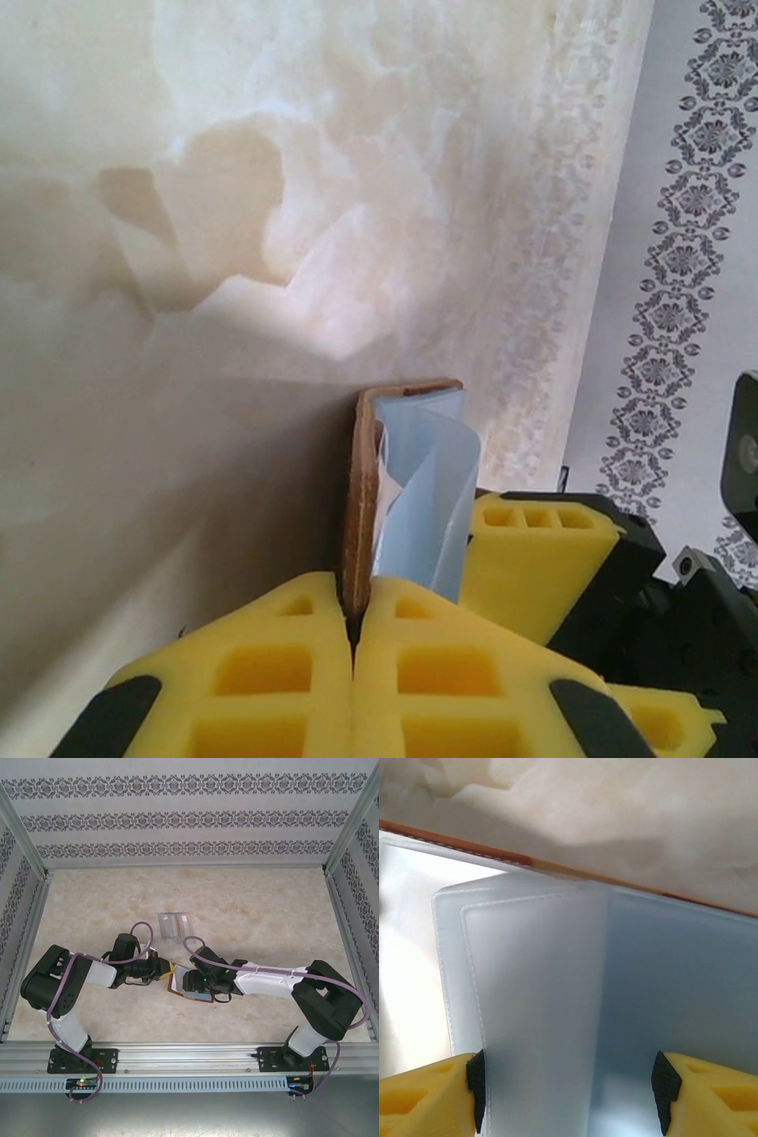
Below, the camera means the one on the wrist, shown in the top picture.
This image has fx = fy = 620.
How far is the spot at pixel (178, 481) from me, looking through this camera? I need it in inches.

3.9

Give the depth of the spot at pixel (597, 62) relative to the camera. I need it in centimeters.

36.5

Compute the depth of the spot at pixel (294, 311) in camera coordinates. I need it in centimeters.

12.1

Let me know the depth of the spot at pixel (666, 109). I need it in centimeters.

62.7

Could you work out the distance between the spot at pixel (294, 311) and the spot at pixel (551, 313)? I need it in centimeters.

30.4

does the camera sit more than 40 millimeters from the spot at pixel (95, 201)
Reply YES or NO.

YES

